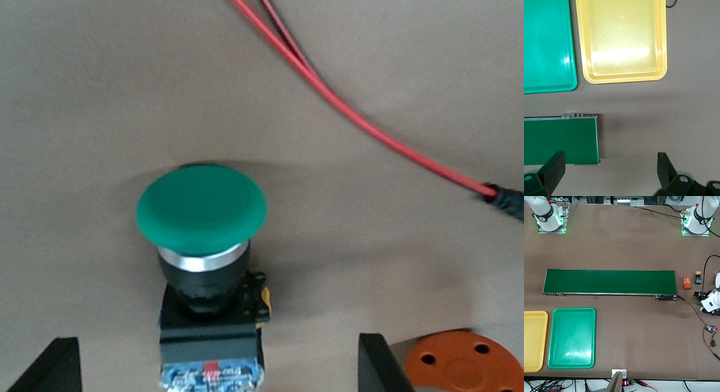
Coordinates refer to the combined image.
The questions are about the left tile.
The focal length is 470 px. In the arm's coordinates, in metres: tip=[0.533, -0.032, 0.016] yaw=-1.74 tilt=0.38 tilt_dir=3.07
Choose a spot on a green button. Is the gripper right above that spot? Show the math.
Green button: pixel (201, 272)
Going straight down, the gripper lands at: (222, 345)
Gap right in the picture ≈ -0.005 m
Gap up in the picture ≈ 0.039 m
Picture right, in the arm's axes = (cos(yaw), sin(yaw)) = (cos(-1.74), sin(-1.74)) = (-0.168, -0.986)
Picture up, in the arm's axes = (-sin(yaw), cos(yaw)) = (0.986, -0.168)
Move = gap right * picture right + gap up * picture up = -0.005 * (-0.168, -0.986) + 0.039 * (0.986, -0.168) = (0.039, -0.002) m
Goal = tip + move = (0.533, -0.032) + (0.039, -0.002) = (0.572, -0.034) m
Length of the move = sqrt(0.039^2 + (-0.002)^2) = 0.039 m
Lined up (within 0.02 m)? 0.039 >= 0.02, so no
